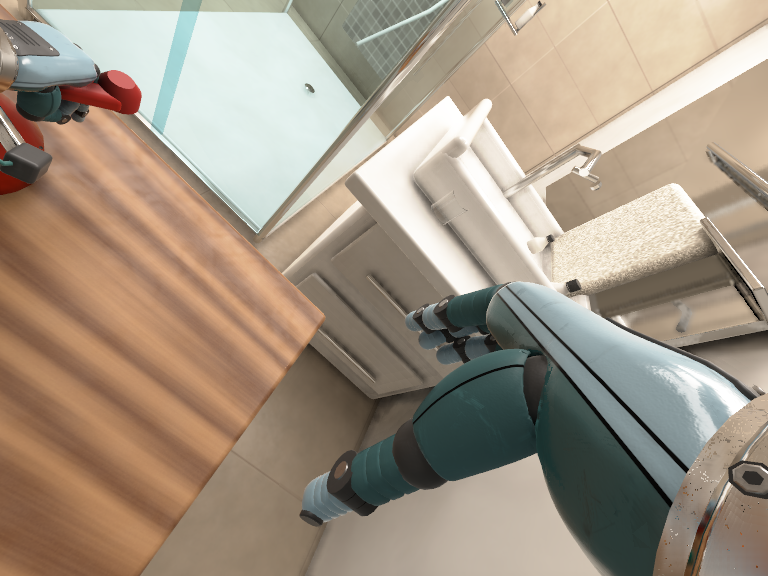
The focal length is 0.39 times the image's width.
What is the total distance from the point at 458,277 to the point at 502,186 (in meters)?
0.61

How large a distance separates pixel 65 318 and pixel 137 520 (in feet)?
0.72

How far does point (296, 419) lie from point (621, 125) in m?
2.49

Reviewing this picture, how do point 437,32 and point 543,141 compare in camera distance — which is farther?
point 543,141

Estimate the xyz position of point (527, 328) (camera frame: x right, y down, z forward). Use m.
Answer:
(0.039, 0.011, 0.087)

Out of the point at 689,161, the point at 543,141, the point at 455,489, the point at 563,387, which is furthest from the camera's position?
the point at 543,141

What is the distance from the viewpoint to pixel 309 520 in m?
0.11

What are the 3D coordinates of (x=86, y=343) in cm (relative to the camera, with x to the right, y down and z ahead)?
(-31.7, 5.9, 33.6)

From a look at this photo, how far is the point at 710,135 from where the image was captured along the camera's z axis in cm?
120.9

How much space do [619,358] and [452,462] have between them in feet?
0.15

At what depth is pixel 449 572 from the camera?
76.3 centimetres

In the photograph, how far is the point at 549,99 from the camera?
2.17 m

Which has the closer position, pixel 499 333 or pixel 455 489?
pixel 499 333

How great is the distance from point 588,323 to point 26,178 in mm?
357

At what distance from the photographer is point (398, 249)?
0.86 metres

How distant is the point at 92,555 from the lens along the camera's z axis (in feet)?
0.94

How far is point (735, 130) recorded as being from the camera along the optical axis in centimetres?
113.3

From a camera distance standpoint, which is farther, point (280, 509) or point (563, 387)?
point (280, 509)

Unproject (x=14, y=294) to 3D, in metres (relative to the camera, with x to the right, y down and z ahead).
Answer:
(-0.368, 0.006, 0.314)

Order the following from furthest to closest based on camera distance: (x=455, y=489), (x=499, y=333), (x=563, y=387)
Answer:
(x=455, y=489)
(x=499, y=333)
(x=563, y=387)

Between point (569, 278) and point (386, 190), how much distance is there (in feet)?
2.29

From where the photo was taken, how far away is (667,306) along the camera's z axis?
0.82 metres

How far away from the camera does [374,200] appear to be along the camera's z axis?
719 mm
